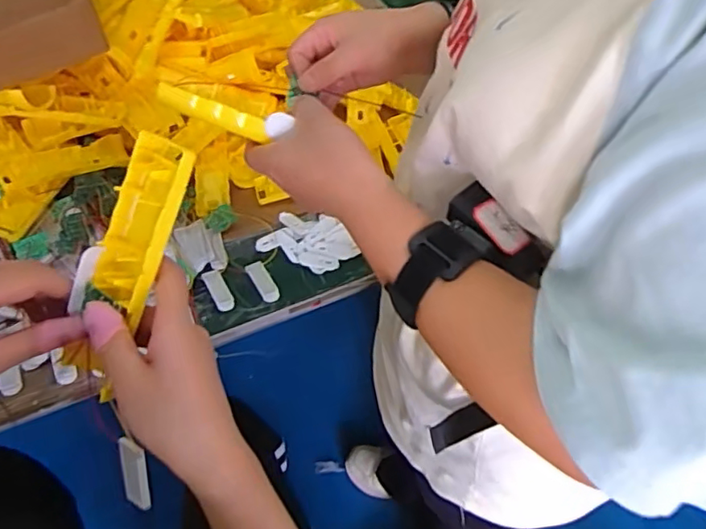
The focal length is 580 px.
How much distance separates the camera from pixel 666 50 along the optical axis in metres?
0.232

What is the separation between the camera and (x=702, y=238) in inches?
8.76

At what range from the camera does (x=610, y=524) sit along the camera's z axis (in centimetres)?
116.6

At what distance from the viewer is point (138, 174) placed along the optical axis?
1.149 feet

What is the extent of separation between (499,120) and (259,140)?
0.174 metres

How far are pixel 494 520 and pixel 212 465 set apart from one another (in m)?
0.347

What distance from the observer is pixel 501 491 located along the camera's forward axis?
52.2 cm

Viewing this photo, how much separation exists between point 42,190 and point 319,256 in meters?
0.327

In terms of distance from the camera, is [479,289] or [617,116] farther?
[479,289]

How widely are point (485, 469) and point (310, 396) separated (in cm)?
92.6

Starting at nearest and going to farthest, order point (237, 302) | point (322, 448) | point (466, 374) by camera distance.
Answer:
point (466, 374)
point (237, 302)
point (322, 448)

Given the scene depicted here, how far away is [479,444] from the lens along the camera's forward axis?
483mm

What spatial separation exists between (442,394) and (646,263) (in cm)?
25.7

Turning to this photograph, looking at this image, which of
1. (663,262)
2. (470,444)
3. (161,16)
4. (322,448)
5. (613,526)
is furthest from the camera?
(322,448)

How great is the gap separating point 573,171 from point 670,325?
0.092 meters

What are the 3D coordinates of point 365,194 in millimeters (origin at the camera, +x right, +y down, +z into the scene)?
(8, -44, 360)

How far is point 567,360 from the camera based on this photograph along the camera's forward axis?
0.871 feet

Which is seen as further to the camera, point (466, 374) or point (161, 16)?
point (161, 16)

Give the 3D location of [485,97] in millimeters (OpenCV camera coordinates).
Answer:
(74, -94, 324)

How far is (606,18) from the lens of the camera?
0.848 ft

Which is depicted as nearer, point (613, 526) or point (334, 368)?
point (613, 526)

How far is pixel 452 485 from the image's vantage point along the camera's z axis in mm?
556

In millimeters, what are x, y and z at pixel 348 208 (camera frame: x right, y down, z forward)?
(-3, -36, 371)
